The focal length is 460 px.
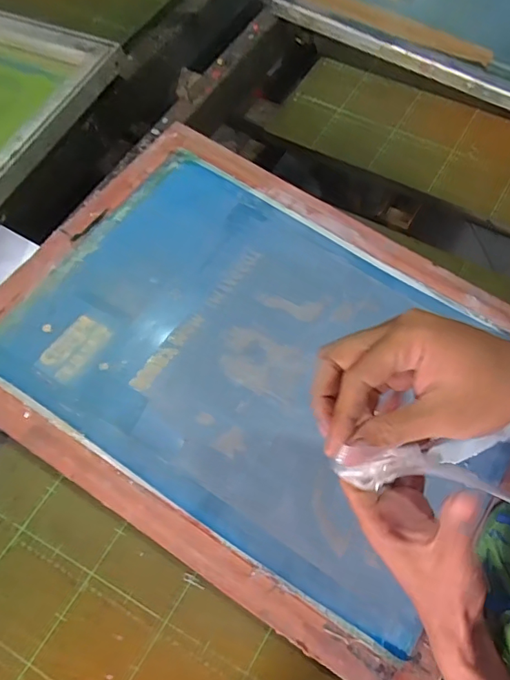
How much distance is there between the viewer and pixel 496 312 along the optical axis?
1.782 ft

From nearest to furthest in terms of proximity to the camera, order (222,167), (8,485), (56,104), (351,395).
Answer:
(351,395) < (8,485) < (222,167) < (56,104)

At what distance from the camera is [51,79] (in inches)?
33.01

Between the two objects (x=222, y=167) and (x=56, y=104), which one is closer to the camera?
(x=222, y=167)

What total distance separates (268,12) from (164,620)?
3.107 ft

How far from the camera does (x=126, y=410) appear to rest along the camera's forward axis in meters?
0.544

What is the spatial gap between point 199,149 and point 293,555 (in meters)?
0.565

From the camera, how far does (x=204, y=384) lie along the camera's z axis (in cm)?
55.4

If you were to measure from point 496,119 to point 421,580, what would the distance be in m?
0.769

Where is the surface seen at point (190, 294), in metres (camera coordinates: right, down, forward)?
(-0.070, -0.047, 0.612)

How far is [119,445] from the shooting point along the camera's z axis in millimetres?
526

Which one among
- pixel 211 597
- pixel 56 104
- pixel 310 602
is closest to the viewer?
pixel 310 602

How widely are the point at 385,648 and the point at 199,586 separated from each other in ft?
0.685

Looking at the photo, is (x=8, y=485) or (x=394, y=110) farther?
(x=394, y=110)

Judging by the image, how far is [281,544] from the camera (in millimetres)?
452

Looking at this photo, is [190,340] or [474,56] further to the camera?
[474,56]

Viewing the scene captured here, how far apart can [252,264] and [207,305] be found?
8.1 cm

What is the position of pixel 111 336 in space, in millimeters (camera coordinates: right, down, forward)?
(-162, 6, 600)

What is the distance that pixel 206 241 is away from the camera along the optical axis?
25.45 inches

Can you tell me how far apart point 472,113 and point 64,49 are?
2.114ft

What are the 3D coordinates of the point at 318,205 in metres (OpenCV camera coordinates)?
(0.096, -0.174, 0.654)

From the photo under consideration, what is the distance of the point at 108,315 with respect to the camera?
61.3 centimetres

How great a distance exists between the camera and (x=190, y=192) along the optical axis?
0.689m
